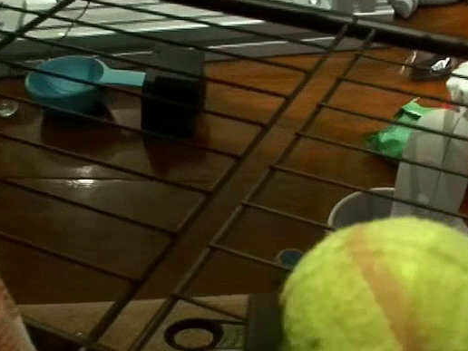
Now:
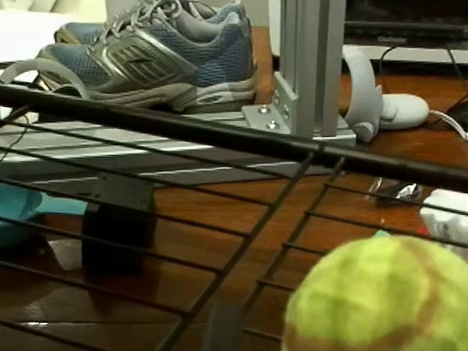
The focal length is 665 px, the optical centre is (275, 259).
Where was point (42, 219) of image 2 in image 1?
[104, 90]
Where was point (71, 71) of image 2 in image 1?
out of view
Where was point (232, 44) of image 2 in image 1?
out of view
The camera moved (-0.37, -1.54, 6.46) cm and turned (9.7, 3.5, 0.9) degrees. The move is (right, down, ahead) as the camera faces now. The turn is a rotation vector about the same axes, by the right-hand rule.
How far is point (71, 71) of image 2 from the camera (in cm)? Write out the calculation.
Match in image 1: out of view, so can't triangulate
Estimated depth ≈ 69.0 cm
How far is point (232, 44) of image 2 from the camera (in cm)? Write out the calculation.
Match in image 1: out of view, so can't triangulate
Estimated depth ≈ 73.9 cm
